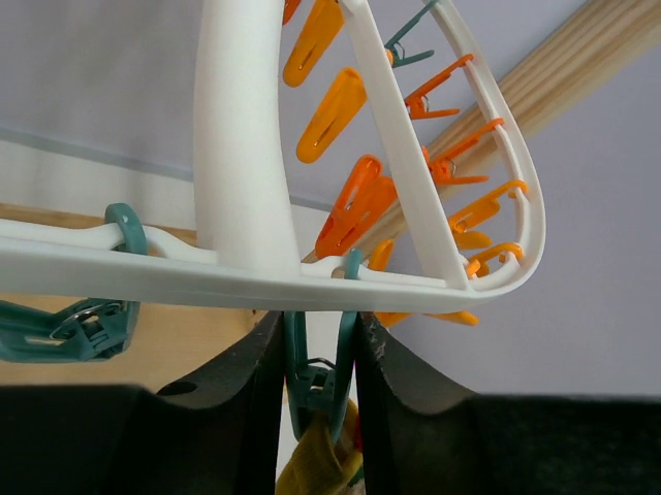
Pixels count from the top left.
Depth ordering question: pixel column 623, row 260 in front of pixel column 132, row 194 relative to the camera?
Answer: Yes.
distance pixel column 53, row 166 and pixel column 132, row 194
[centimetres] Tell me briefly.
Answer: Estimated: 10.3 cm.
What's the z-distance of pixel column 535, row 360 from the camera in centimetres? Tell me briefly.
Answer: 58.2 cm or so.
